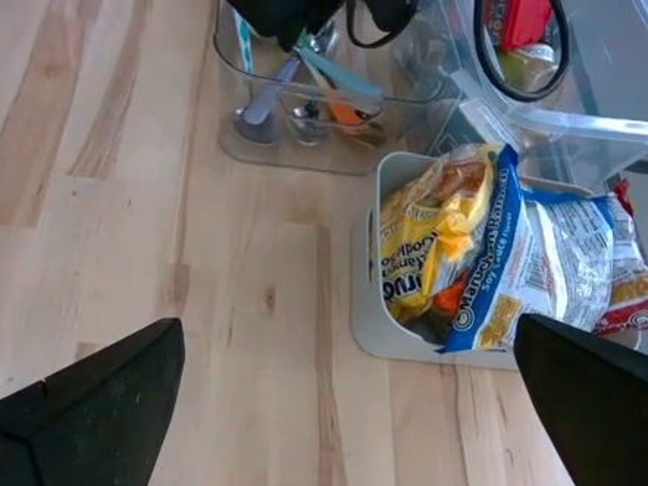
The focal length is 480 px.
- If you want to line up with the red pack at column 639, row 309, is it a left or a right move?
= right
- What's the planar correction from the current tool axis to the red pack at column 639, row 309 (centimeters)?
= right 21, down 9
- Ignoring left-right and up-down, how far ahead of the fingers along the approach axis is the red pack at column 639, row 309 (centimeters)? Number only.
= 19
